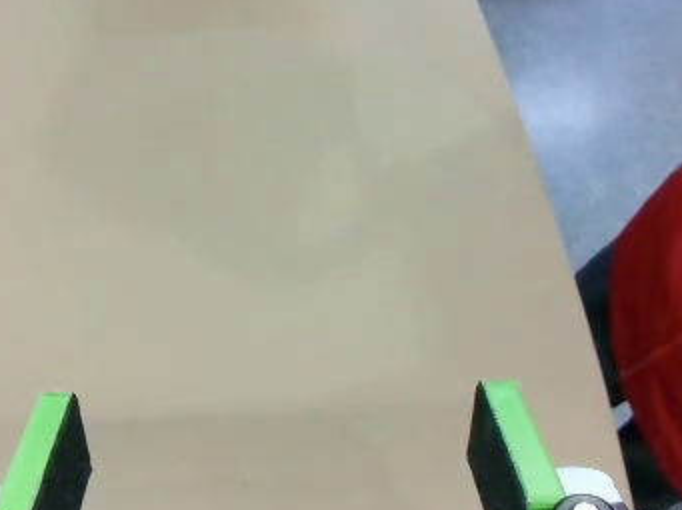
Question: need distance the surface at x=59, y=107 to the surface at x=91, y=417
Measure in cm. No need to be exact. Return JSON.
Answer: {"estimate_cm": 27}

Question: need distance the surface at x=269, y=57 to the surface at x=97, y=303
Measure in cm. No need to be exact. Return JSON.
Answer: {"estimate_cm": 27}

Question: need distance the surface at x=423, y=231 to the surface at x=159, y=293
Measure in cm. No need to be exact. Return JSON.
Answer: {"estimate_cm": 20}

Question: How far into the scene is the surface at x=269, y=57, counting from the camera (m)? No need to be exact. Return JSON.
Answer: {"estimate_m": 0.61}

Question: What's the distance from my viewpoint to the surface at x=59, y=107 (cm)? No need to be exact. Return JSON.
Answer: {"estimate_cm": 56}

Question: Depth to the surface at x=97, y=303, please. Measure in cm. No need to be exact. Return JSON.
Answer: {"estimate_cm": 48}

